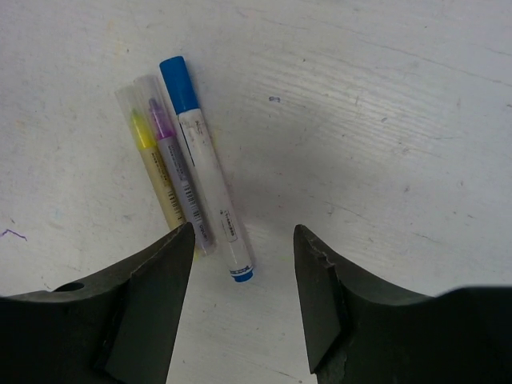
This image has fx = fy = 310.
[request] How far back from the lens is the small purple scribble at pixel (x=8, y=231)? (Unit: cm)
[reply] 24.0 cm.
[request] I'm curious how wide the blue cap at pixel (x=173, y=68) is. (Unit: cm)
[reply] 1.5 cm.
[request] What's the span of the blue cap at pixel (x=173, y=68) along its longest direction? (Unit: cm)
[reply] 3.1 cm.
